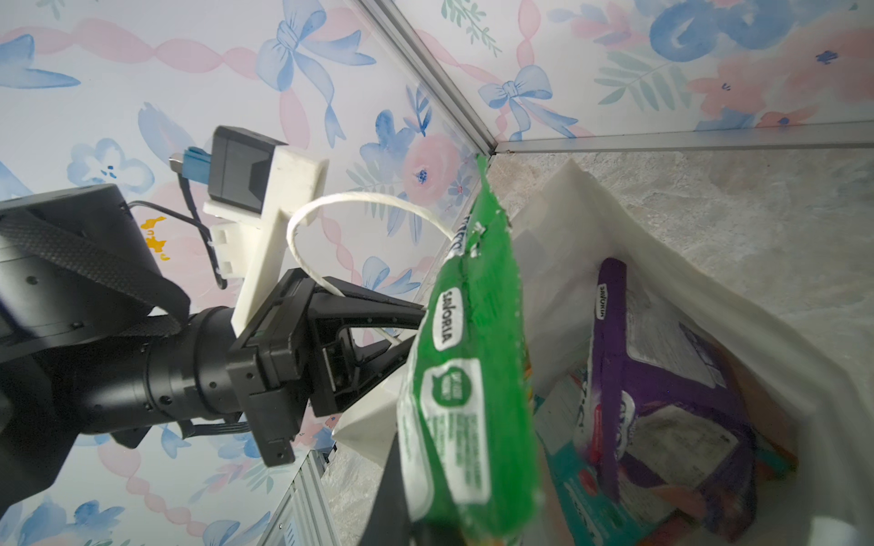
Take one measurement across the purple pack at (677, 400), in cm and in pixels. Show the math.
Physical size ≈ 10.5 cm
Edges: (582, 385), (744, 411)
Size in pixels = √((744 − 582)² + (411 − 385)²) = 164 px
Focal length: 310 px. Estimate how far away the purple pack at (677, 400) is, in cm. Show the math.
Depth = focal length × physical size ÷ size in pixels = 310 × 10.5 ÷ 164 = 19.8 cm
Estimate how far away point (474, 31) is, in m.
0.449
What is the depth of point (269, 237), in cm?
14.6
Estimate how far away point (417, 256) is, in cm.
66.9
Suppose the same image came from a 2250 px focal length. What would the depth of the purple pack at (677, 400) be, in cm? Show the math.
Depth = focal length × physical size ÷ size in pixels = 2250 × 10.5 ÷ 164 = 144.1 cm
